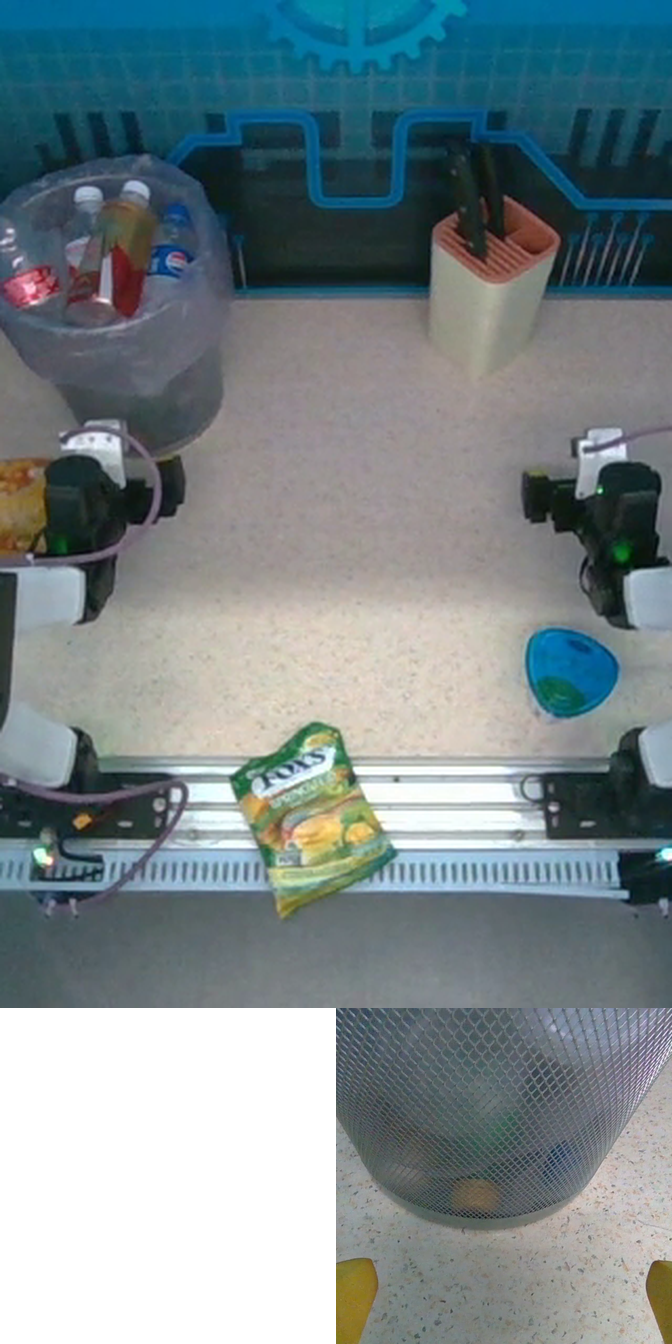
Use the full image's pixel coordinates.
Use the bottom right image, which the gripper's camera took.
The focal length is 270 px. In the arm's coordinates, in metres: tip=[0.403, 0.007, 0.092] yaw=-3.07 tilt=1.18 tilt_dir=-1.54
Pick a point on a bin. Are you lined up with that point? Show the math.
Bin: at (493, 1113)
Spot straight below the gripper: (496, 1326)
Error right in the picture ≈ -0.009 m
Error up in the picture ≈ 0.051 m
Picture right, in the arm's axes = (cos(yaw), sin(yaw)) = (cos(-3.07), sin(-3.07)) = (-0.997, -0.072)
Picture up, in the arm's axes = (-sin(yaw), cos(yaw)) = (0.072, -0.997)
Move = error right × picture right + error up × picture up = -0.009 × (-0.997, -0.072) + 0.051 × (0.072, -0.997) = (0.013, -0.050) m
Target = tip + move = (0.403, 0.007) + (0.013, -0.050) = (0.416, -0.043) m
Distance to move = √(0.013² + (-0.050)²) = 0.052 m
Lined up (within 0.02 m)? 0.052 ≥ 0.02, so no
